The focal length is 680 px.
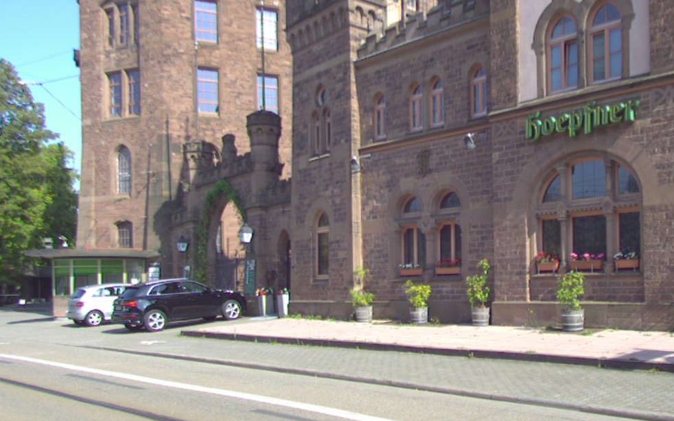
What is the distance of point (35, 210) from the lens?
65.4 meters

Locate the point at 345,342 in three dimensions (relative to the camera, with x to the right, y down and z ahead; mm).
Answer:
(218, 3004, 15979)

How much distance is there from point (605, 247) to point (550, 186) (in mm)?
2064

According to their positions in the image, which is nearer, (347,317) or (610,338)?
(610,338)

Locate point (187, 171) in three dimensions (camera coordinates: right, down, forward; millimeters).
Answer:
(-6638, -1673, 32596)

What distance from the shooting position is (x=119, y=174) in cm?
3727

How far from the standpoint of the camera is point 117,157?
3751 cm

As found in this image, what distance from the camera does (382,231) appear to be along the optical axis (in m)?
20.6

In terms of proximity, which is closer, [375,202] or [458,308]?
[458,308]

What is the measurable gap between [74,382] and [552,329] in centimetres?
981

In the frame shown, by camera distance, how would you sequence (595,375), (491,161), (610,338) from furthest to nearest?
1. (491,161)
2. (610,338)
3. (595,375)

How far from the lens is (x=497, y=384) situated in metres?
10.3

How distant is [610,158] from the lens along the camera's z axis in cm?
1468

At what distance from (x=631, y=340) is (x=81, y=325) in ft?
76.9

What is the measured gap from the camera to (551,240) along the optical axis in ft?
52.6

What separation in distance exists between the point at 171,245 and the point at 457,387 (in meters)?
26.7

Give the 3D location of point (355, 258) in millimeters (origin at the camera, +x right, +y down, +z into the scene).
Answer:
(599, 1425, 21066)

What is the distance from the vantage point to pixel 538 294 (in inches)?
625

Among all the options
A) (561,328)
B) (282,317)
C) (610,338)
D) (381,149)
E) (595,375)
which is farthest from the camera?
(282,317)

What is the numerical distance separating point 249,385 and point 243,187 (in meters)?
17.5

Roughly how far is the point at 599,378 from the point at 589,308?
5035 mm

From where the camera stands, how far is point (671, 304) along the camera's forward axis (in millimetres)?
13218
